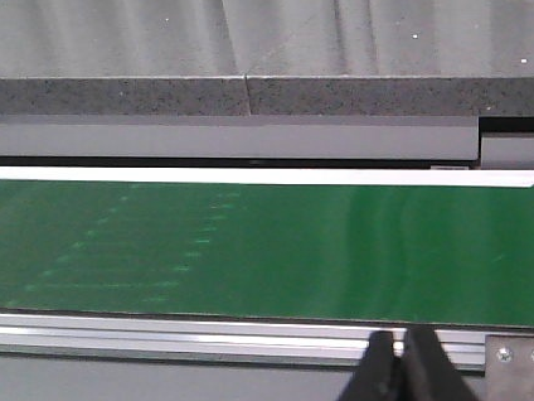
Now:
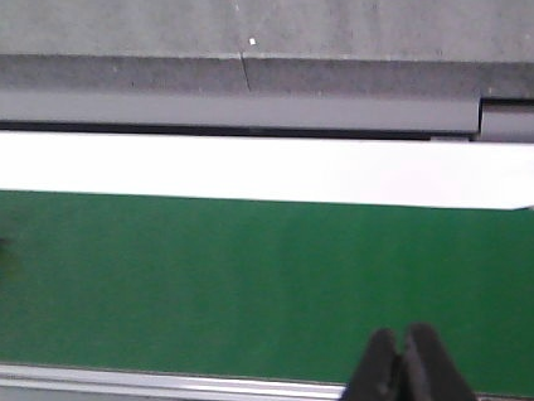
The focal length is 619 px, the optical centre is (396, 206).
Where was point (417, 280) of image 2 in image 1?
[415, 241]
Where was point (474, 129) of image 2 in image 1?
[474, 156]
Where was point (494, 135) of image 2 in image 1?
[494, 163]
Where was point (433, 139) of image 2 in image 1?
[434, 168]
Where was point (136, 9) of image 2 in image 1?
[147, 50]
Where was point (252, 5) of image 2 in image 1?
[258, 46]
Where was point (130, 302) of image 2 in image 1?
[110, 260]
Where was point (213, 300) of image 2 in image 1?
[199, 259]
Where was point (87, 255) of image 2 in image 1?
[71, 226]
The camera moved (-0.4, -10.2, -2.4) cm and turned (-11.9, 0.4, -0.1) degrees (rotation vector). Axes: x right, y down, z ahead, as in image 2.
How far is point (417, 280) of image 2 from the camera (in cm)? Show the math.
Match in image 1: (415, 241)
Lens distortion: small
With the camera's turn undone = (415, 241) rotated by (11.9, -0.4, 0.1) degrees = (411, 112)
Parallax in y = 112 − 280 = -168 px
Pixels from centre = 112 − 206 = -94 px
Depth = (focal length × move down − pixels from centre × move ahead) ÷ parallax = (619 × (-10.2) − (-94) × (-2.4)) ÷ (-168) = (-6313.8 − 225.6) ÷ (-168) = -6539.4 ÷ (-168) = 38.9 cm
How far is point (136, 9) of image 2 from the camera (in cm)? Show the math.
Match in image 1: (147, 50)
Lens distortion: small
With the camera's turn undone = (147, 50) rotated by (11.9, -0.4, 0.1) degrees = (122, -98)
Parallax in y = -98 − 9 = -107 px
Pixels from centre = -98 − 206 = -304 px
Depth = (focal length × move down − pixels from centre × move ahead) ÷ parallax = (619 × (-10.2) − (-304) × (-2.4)) ÷ (-107) = (-6313.8 − 729.6) ÷ (-107) = -7043.4 ÷ (-107) = 65.8 cm
